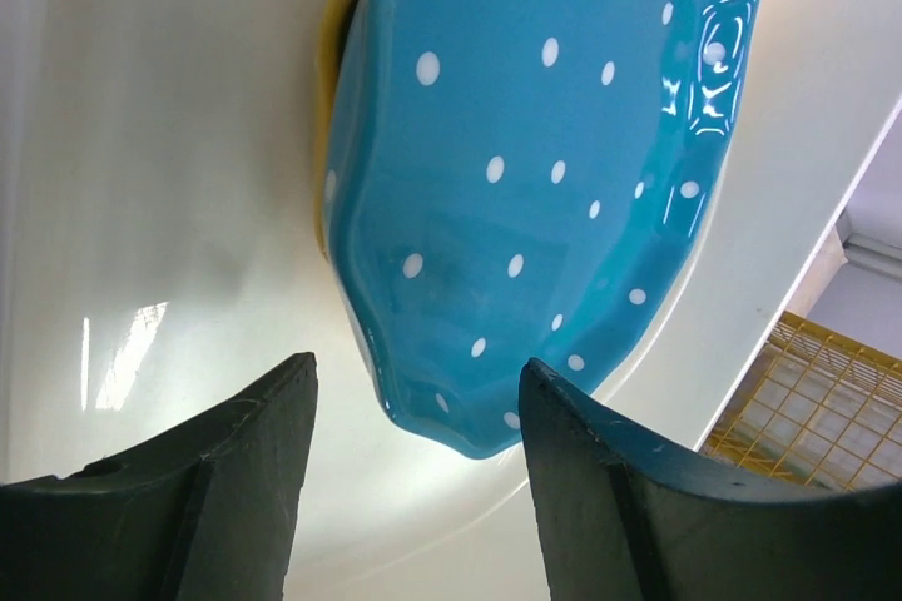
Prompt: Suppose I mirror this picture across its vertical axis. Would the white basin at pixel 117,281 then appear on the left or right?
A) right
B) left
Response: A

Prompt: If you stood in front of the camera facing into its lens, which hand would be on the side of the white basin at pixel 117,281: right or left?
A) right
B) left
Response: A

